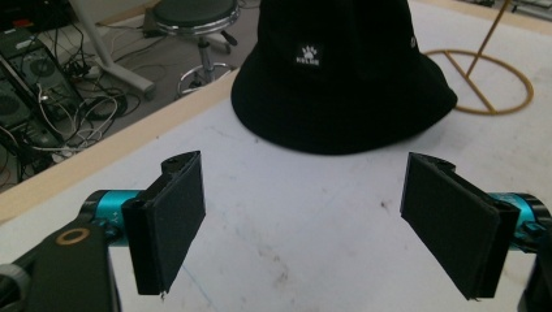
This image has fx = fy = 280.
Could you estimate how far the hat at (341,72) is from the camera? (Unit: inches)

11.6 in

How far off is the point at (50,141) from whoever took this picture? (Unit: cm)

118.0 cm

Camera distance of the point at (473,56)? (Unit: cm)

44.4 cm

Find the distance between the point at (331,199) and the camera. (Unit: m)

0.277 m

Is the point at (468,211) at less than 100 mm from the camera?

yes

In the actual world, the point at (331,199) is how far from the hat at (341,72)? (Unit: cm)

13.2 cm

